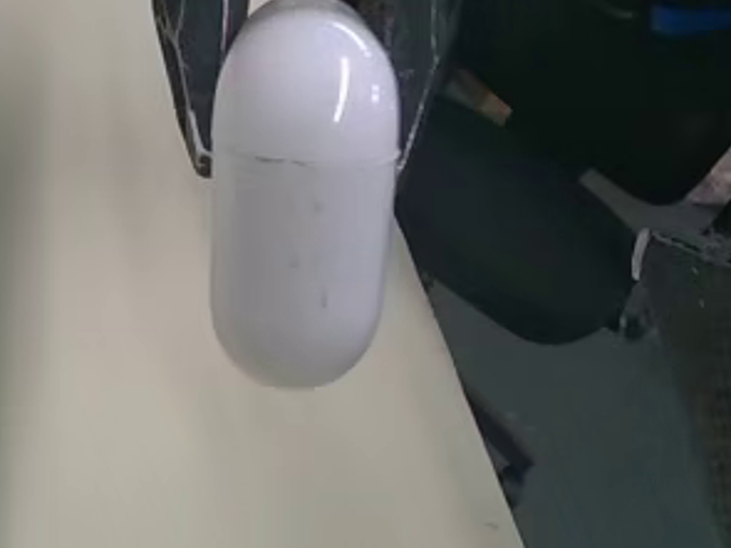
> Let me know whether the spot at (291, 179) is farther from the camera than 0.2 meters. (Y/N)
N.
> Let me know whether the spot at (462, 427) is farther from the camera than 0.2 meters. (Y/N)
Y.
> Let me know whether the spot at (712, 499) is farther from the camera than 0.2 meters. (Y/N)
N.
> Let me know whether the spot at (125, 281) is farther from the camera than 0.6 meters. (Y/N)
N.
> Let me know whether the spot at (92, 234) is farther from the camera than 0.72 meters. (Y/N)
N.
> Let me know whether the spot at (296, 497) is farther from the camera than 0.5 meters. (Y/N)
N.
